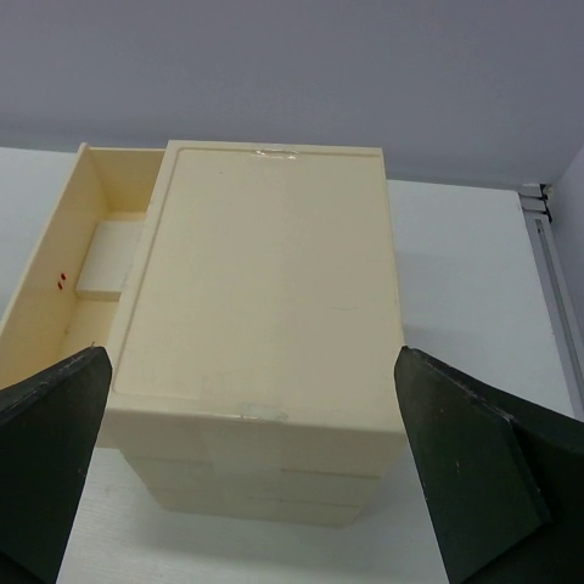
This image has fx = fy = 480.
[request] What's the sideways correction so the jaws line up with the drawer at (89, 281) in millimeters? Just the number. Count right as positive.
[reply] -123
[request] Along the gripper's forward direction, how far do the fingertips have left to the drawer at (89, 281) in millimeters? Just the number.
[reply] 163
